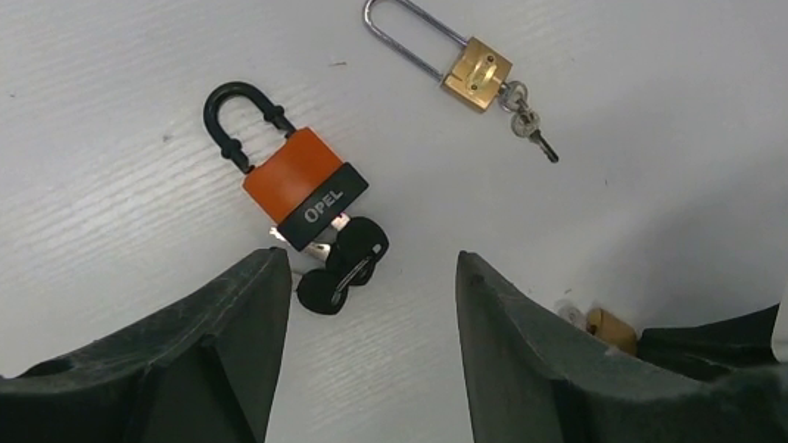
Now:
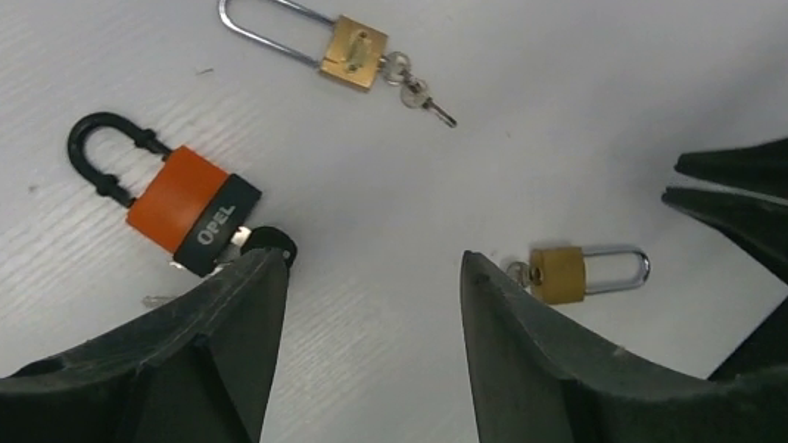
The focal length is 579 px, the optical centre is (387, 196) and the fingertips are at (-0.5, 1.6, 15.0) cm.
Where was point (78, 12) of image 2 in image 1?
out of view
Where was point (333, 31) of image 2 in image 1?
[463, 50]
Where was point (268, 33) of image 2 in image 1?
[403, 40]
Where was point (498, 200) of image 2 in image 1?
[579, 244]
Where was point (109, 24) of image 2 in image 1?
[264, 4]
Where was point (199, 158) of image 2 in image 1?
[319, 141]
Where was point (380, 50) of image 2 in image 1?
[503, 77]
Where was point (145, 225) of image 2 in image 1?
[257, 193]
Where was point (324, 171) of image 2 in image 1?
[427, 178]
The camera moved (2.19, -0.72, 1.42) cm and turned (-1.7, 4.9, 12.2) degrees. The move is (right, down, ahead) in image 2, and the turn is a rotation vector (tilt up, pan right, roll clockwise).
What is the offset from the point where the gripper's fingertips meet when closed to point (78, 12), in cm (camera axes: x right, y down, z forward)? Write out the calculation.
Match in image 1: out of view, so can't triangulate
Estimated depth ≈ 25.2 cm
Right of the camera ≈ -13.6 cm
Down from the camera ≈ -8.1 cm
From the fingertips = (right, down, depth) - fingertips = (-13.6, -8.1, 25.2) - (-0.5, 1.6, 15.0) = (-13.1, -9.7, 10.2) cm
Would the fingertips close on that exact spot? no
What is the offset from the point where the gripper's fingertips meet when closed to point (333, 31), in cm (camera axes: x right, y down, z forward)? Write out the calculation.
Match in image 1: (463, 50)
Lens distortion: small
Without the rotation = (463, 50) rotated by (1.7, -4.9, -12.2) degrees = (379, 25)
Parallax in x = 379 - 333 = 46 px
Pixels from centre = 379 - 387 = -8 px
Depth = (focal length × move right - pixels from centre × move ahead) / parallax = (579 × 2.19 - (-8) × 1.42) / 46 = (1268.01 - (-11.36)) / 46 = 1279.37 / 46 = 27.8 cm
Right of the camera = (x - centre x) × depth / focal length = (333 - 387) × 27.8 / 579 = -2.6 cm
Down from the camera = (y - centre y) × depth / focal length = (31 - 196) × 27.8 / 579 = -7.9 cm
From the fingertips = (right, down, depth) - fingertips = (-2.6, -7.9, 27.8) - (-0.5, 1.6, 15.0) = (-2.1, -9.5, 12.8) cm
Would the fingertips close on that exact spot? no
